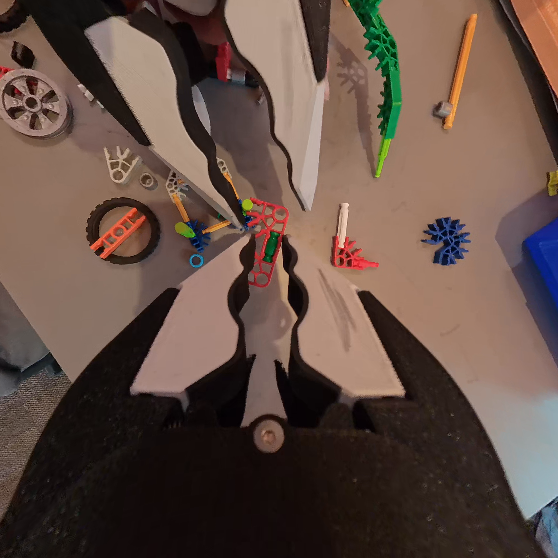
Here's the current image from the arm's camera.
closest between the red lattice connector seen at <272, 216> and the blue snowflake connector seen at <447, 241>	The red lattice connector
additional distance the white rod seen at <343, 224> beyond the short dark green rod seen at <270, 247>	0.048 meters
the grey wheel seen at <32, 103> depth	0.157 meters
